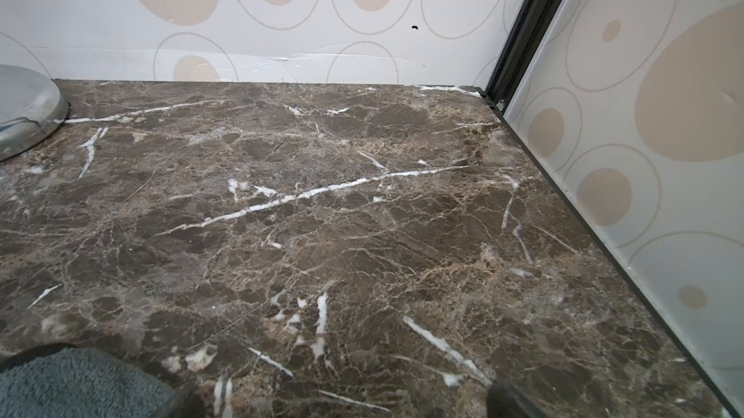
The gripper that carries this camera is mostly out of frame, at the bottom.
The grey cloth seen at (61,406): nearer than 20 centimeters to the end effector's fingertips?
yep
